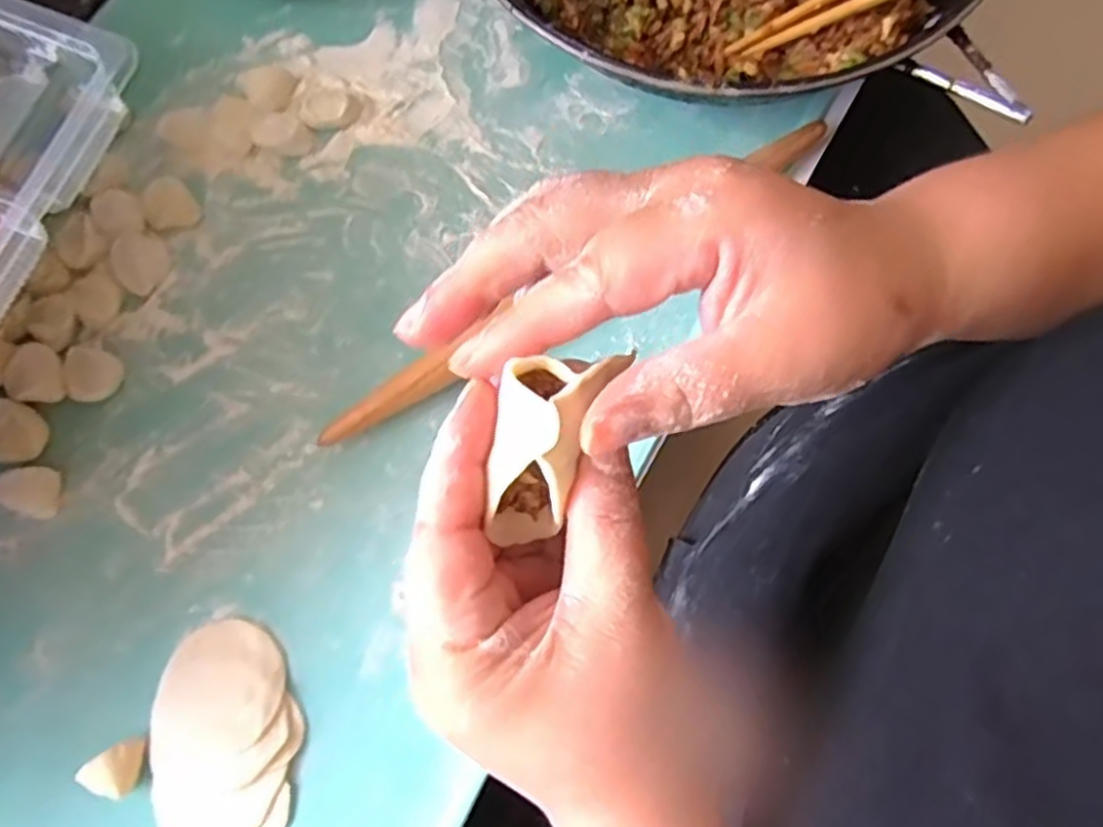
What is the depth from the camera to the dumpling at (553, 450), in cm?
19.8
